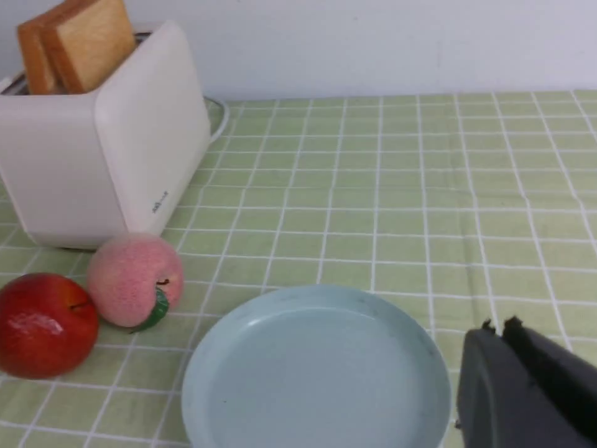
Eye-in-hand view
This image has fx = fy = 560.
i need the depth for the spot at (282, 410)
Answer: 0.398 m
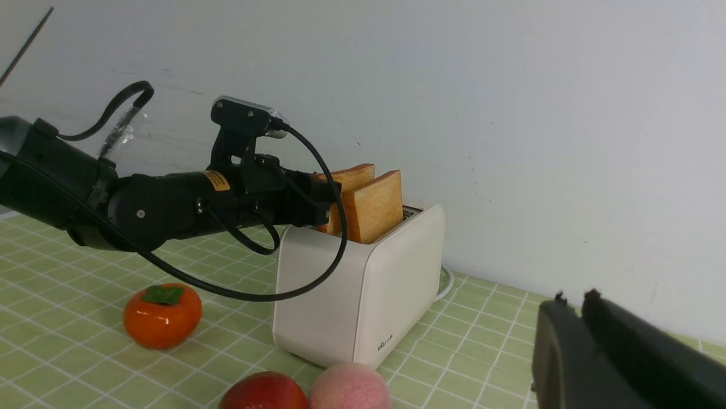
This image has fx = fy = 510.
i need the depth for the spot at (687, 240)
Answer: 0.692 m
